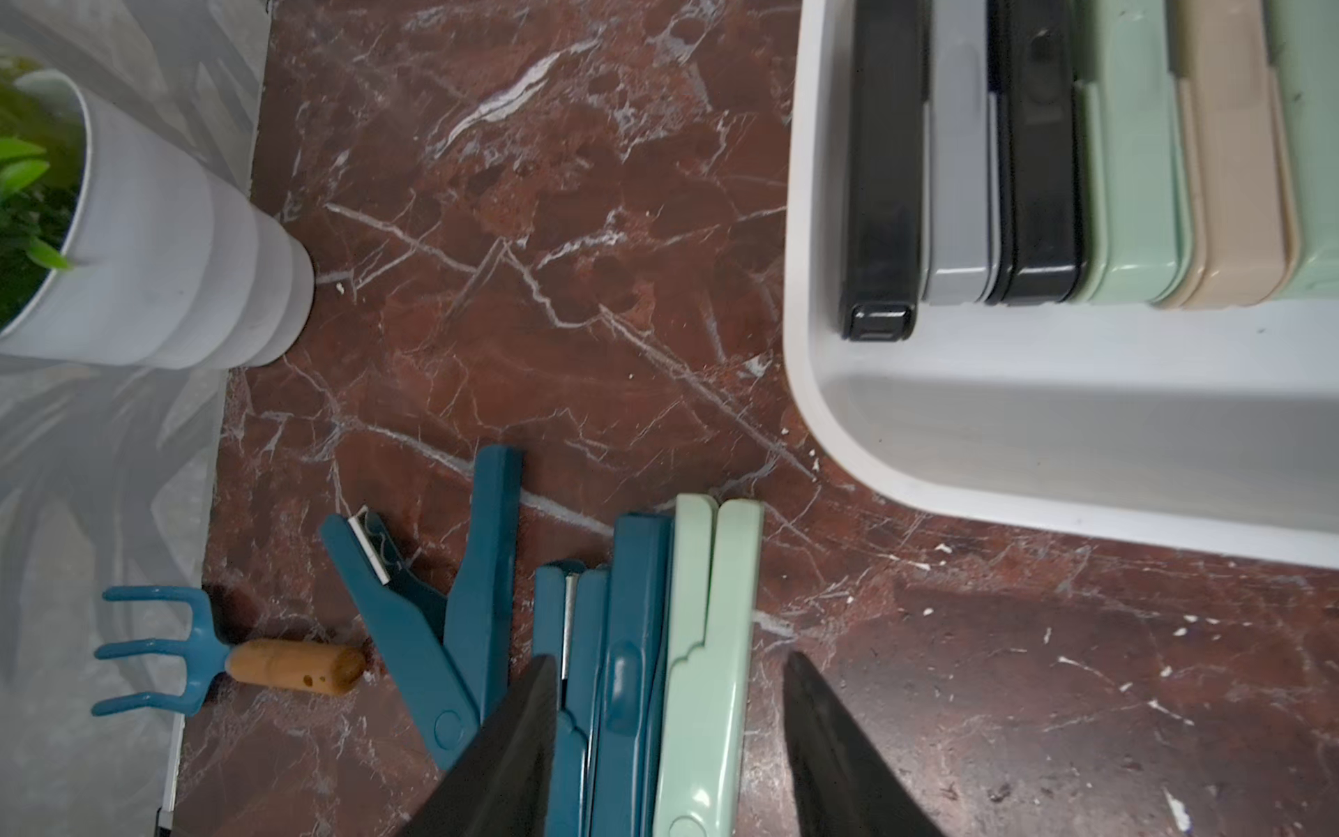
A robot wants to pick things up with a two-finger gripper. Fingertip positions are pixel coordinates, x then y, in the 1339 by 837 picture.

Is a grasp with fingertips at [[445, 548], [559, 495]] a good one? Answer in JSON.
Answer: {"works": true}

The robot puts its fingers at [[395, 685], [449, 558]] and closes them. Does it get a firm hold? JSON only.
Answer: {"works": true}

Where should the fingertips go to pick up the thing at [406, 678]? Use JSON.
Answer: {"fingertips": [[430, 566], [465, 753]]}

